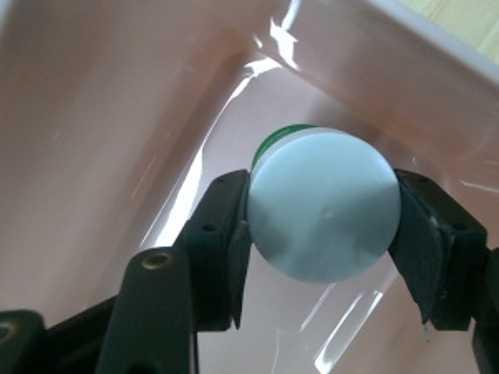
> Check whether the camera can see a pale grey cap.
Yes
